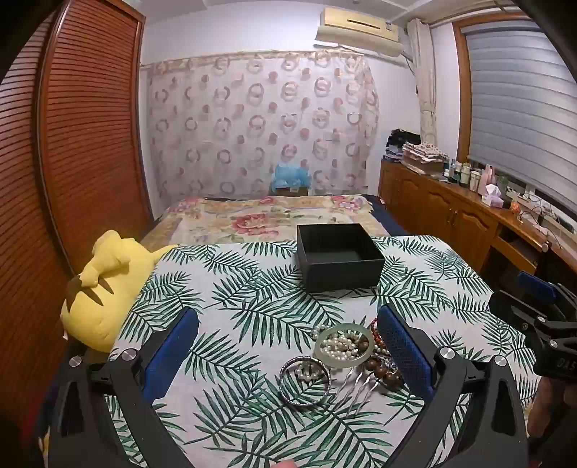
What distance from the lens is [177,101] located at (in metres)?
1.621

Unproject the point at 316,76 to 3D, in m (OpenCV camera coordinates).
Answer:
(0.276, -1.626, 1.669)

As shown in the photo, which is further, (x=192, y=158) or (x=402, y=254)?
(x=192, y=158)

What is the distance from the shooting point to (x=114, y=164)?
0.808 metres

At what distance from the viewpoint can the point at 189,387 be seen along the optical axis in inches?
7.92

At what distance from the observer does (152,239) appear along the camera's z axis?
0.947 meters

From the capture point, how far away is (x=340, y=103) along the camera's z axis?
181.1cm

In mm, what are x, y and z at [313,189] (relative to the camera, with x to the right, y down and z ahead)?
(263, -577, 2240)

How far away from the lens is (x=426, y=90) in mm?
1454

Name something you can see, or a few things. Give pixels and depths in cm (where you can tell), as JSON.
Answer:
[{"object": "slatted wooden wardrobe", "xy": [83, 126]}, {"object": "yellow plush toy", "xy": [104, 288], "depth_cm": 45.8}, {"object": "floral bedspread", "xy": [267, 216], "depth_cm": 132.1}, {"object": "pale jade bangle", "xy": [342, 361]}, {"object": "leaf-print cloth", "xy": [230, 295], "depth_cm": 34.3}, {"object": "silver hair comb", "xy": [357, 387], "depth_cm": 20.8}]

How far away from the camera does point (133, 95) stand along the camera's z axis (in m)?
0.816

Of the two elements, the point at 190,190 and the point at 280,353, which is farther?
the point at 190,190

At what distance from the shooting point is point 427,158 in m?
1.435

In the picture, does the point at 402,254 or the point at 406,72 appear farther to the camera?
the point at 406,72

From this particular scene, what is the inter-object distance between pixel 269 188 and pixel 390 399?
2158 millimetres

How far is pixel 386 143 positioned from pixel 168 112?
2276mm

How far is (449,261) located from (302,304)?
1.183 ft

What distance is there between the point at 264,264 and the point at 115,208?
950 mm
